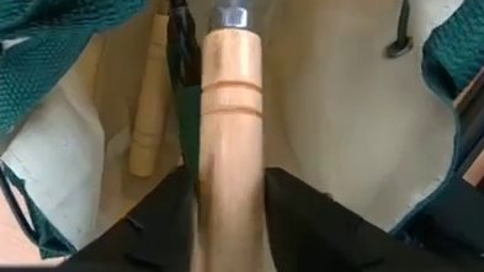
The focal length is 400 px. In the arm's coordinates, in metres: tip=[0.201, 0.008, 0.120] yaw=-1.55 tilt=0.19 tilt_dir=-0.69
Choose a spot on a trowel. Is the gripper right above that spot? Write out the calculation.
Trowel: at (227, 120)
Going straight down, the gripper lands at: (234, 186)
Error right in the image ≈ -0.004 m
Error up in the image ≈ 0.020 m
Image right, in the arm's axes = (cos(yaw), sin(yaw)) = (cos(-1.55), sin(-1.55)) = (0.021, -1.000)
Image up, in the arm's axes = (-sin(yaw), cos(yaw)) = (1.000, 0.021)
Move = error right × image right + error up × image up = -0.004 × (0.021, -1.000) + 0.020 × (1.000, 0.021) = (0.020, 0.004) m
Target = tip + move = (0.201, 0.008) + (0.020, 0.004) = (0.221, 0.012) m
Distance to move = √(0.020² + 0.004²) = 0.02040 m
Lined up (within 0.02 m)? 0.02040 ≥ 0.02, so no
